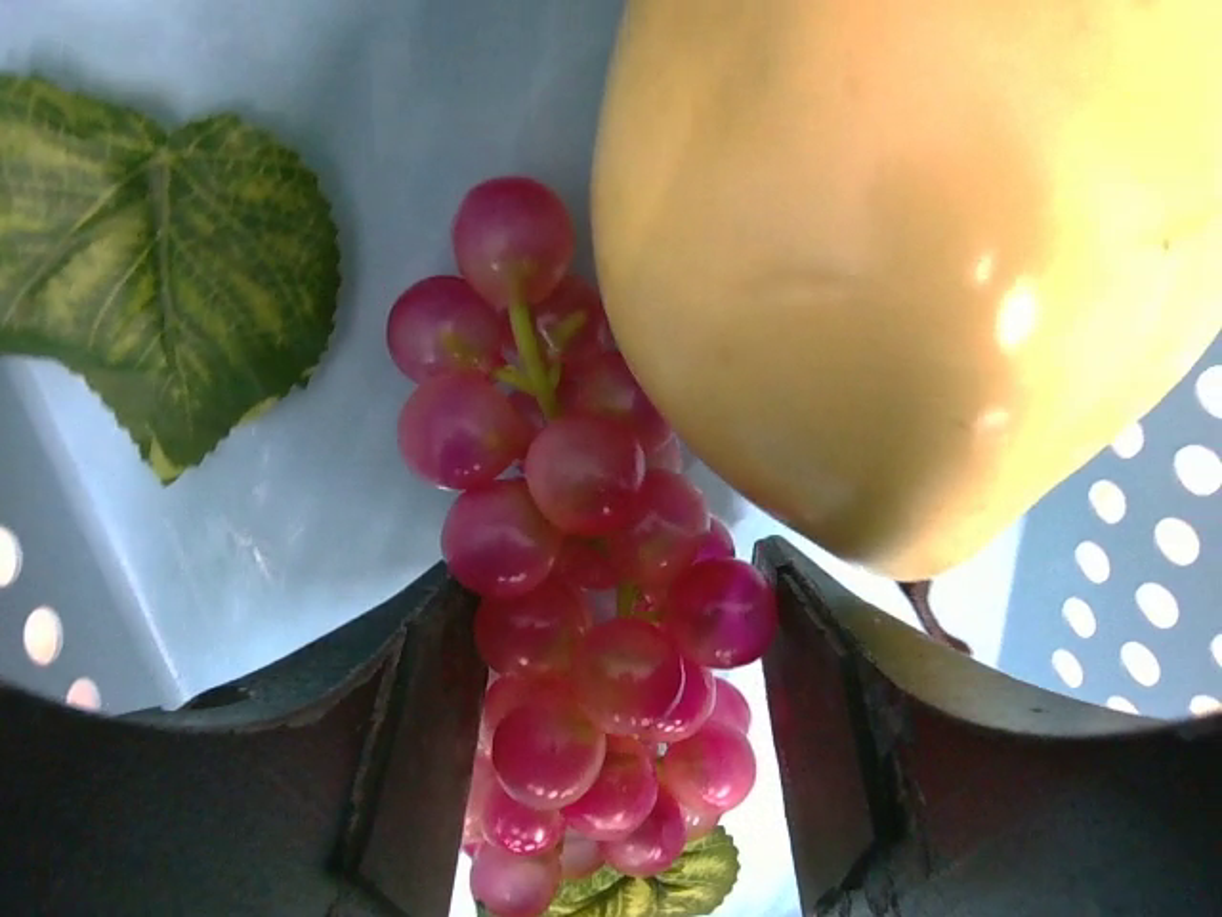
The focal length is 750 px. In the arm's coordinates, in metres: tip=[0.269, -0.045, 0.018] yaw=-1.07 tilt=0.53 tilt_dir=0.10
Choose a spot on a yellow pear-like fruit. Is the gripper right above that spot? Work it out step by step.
Yellow pear-like fruit: at (909, 237)
Spot straight below the gripper: (625, 555)
Offset right in the picture ≈ 0.011 m
Offset up in the picture ≈ 0.067 m
Picture right, in the arm's axes = (cos(yaw), sin(yaw)) = (cos(-1.07), sin(-1.07)) = (0.480, -0.877)
Picture up, in the arm's axes = (-sin(yaw), cos(yaw)) = (0.877, 0.480)
Move = offset right × picture right + offset up × picture up = 0.011 × (0.480, -0.877) + 0.067 × (0.877, 0.480) = (0.064, 0.023) m
Target = tip + move = (0.269, -0.045) + (0.064, 0.023) = (0.333, -0.022) m
Distance to move = √(0.064² + 0.023²) = 0.068 m
Lined up (within 0.02 m)? 0.068 ≥ 0.02, so no
